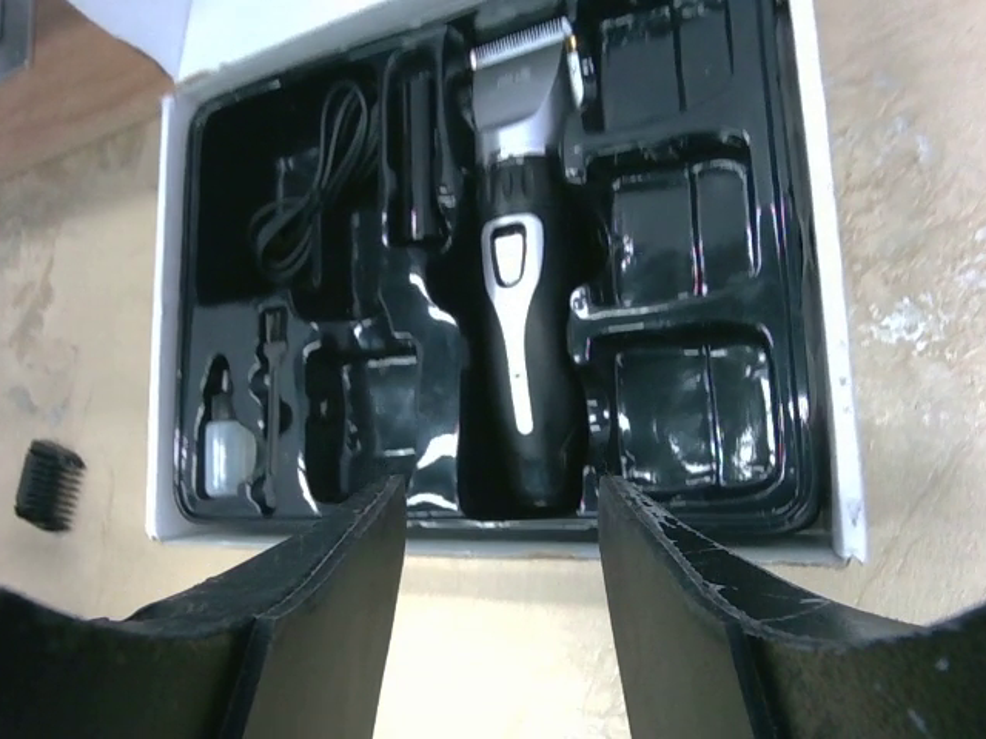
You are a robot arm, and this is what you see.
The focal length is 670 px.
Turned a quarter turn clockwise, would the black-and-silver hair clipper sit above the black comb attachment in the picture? No
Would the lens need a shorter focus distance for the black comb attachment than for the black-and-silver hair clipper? No
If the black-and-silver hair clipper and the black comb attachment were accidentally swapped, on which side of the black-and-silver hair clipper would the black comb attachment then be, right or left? Right
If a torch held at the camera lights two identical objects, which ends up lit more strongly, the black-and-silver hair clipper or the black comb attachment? The black-and-silver hair clipper
